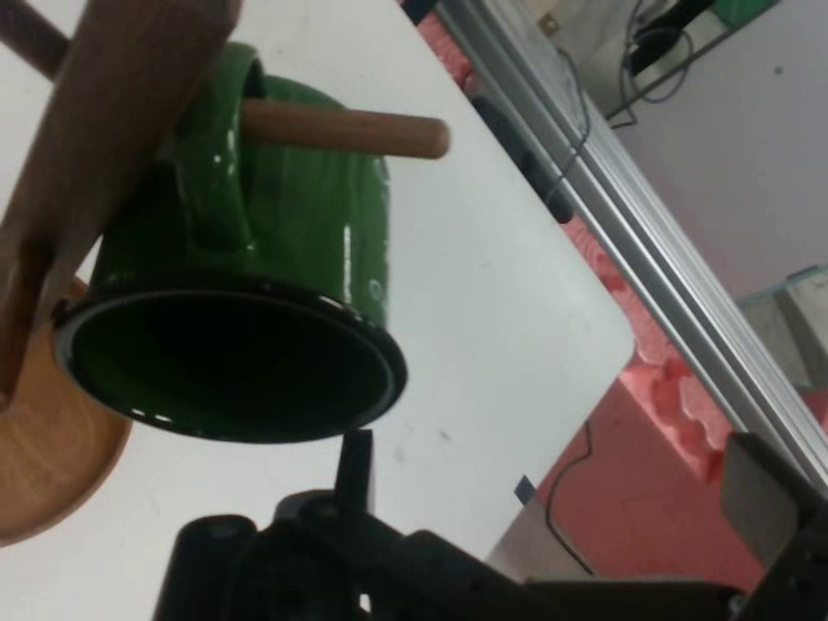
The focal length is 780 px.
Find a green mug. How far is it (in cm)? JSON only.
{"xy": [228, 322], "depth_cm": 26.4}
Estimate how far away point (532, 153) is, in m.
0.857
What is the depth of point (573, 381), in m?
0.619
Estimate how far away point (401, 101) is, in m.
0.618
